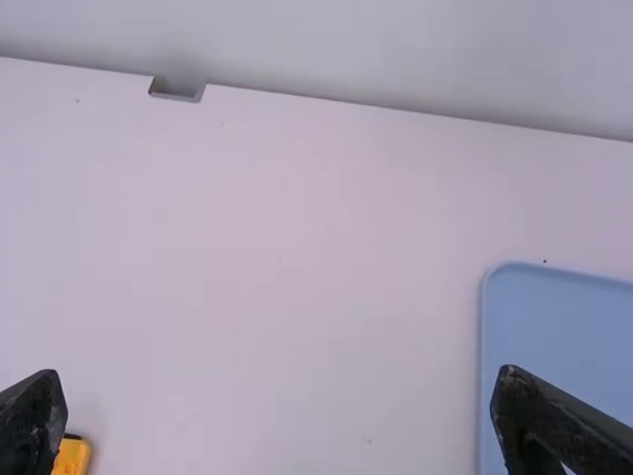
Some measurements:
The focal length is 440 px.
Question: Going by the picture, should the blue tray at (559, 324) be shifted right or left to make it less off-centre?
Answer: left

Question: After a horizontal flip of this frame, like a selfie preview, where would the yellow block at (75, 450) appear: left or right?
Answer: right

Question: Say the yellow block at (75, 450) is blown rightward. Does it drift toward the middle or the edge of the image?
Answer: the middle

